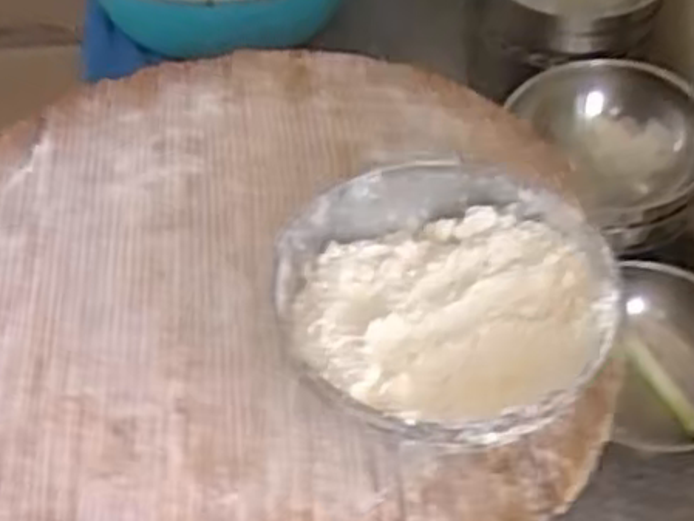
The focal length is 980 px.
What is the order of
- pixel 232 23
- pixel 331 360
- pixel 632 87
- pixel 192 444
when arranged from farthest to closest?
pixel 232 23 > pixel 632 87 > pixel 192 444 > pixel 331 360

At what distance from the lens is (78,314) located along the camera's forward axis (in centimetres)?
58.5

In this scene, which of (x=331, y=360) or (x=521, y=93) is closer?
(x=331, y=360)

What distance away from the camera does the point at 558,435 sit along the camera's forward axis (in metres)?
0.524

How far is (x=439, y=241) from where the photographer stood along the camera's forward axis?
0.546m

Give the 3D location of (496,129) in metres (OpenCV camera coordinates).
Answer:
(0.103, -0.090, 0.677)

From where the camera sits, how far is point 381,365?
482 mm

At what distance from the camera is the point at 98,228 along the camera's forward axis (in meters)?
0.624

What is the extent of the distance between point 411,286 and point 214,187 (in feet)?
0.612

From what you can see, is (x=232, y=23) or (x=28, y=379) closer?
(x=28, y=379)

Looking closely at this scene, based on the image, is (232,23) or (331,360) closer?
(331,360)

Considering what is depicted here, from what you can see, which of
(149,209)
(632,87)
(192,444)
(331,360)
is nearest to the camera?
(331,360)

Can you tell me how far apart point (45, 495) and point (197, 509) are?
0.257 feet

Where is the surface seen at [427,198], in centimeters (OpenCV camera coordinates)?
(4.5, -3.5, 55.4)

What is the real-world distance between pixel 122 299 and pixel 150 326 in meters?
0.030

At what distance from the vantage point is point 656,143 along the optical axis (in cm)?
69.6

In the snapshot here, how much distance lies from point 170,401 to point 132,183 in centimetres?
17.1

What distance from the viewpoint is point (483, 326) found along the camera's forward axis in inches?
20.12

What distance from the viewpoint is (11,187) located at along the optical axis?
0.651m

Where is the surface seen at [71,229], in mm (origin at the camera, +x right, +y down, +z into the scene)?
(-175, -20, 622)

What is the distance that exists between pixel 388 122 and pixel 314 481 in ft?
0.894

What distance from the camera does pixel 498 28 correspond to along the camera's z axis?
0.753 m

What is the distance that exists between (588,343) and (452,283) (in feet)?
0.285
